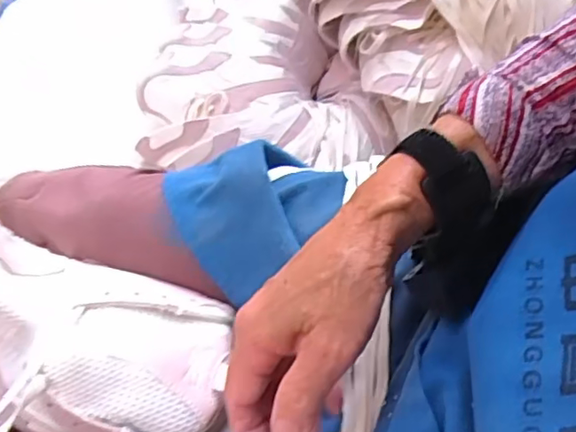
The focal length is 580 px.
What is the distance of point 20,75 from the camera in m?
0.958

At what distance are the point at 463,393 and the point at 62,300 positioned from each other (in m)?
0.241

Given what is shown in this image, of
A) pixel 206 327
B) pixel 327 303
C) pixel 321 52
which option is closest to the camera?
pixel 327 303

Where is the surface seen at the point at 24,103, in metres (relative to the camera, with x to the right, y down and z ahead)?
(-0.402, -0.172, 0.934)

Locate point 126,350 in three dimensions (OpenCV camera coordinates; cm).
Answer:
(-9.4, 8.0, 34.8)

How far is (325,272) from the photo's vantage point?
271 millimetres

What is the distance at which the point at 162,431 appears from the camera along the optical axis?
1.131 ft

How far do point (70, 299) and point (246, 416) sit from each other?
0.137m

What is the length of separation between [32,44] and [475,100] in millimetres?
899

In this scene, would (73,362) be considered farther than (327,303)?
Yes

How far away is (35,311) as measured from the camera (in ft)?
1.140

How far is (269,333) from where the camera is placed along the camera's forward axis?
0.280m

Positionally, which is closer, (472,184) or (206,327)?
(472,184)

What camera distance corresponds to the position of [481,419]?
10.24 inches

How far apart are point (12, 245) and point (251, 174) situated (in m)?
0.158

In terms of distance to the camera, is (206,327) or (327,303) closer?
(327,303)

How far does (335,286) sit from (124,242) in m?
0.204

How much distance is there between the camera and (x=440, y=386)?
0.996 feet

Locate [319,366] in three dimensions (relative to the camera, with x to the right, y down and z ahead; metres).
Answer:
(0.015, 0.070, 0.267)

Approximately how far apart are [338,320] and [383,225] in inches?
1.95

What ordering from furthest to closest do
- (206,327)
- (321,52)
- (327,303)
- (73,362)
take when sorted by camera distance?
(321,52) → (206,327) → (73,362) → (327,303)

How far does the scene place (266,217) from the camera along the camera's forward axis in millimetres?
391

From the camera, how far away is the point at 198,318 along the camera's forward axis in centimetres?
37.6
